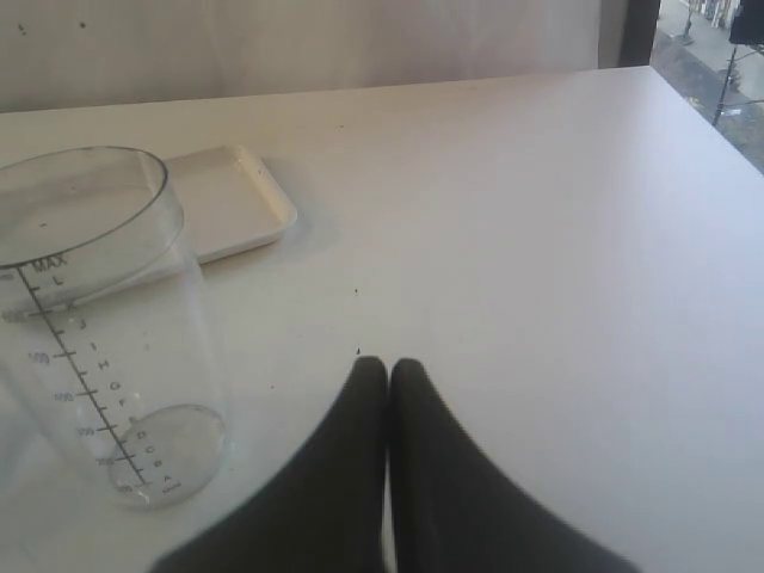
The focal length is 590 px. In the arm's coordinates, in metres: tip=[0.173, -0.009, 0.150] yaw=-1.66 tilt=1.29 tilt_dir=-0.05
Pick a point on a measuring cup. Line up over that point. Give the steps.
Measuring cup: pixel (102, 324)
Where the gripper would land: below the image
Offset right in the image ≈ -0.101 m
Offset up in the image ≈ 0.074 m
Image right, in the arm's axes = (cos(yaw), sin(yaw)) = (cos(-1.66), sin(-1.66)) = (-0.089, -0.996)
Image up, in the arm's axes = (-sin(yaw), cos(yaw)) = (0.996, -0.089)
Move = offset right * image right + offset up * image up = -0.101 * (-0.089, -0.996) + 0.074 * (0.996, -0.089) = (0.083, 0.094) m
Target = tip + move = (0.173, -0.009) + (0.083, 0.094) = (0.256, 0.085) m
Distance to move = sqrt(0.083^2 + 0.094^2) = 0.125 m
Lined up before the move (within 0.02 m)? 0.125 >= 0.02, so no
